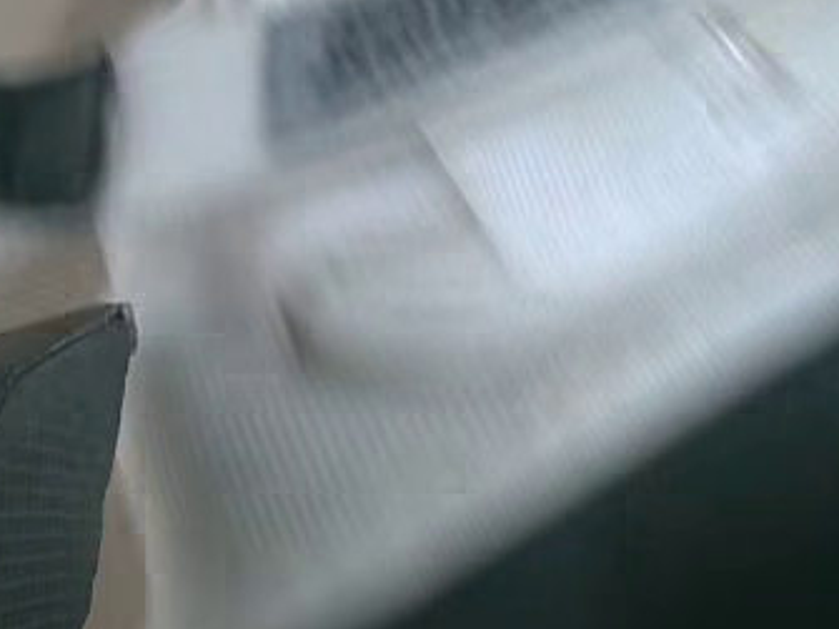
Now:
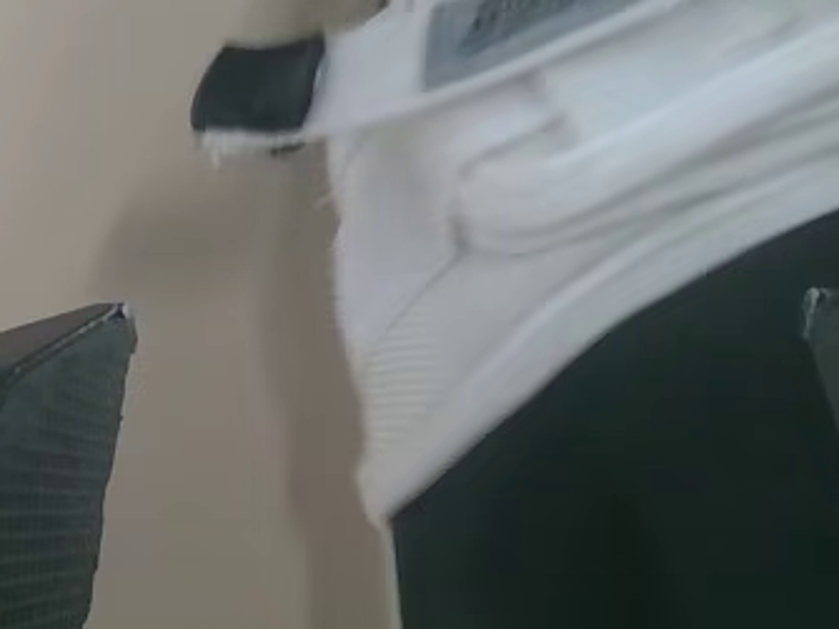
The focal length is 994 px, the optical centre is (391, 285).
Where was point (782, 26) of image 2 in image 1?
moved
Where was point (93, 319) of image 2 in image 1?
on the gripper
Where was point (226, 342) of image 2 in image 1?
out of view
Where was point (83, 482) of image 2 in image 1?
on the gripper
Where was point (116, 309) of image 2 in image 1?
on the gripper
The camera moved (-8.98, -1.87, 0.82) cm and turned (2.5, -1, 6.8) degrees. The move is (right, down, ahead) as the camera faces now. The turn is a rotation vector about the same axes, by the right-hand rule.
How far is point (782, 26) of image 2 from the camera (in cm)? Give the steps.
Match in image 1: it moved, so can't triangulate
Estimated depth ~ 10.1 cm
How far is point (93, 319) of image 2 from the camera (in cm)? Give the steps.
Match in image 1: it moves with the camera, so can't triangulate
Estimated depth ~ 9.2 cm
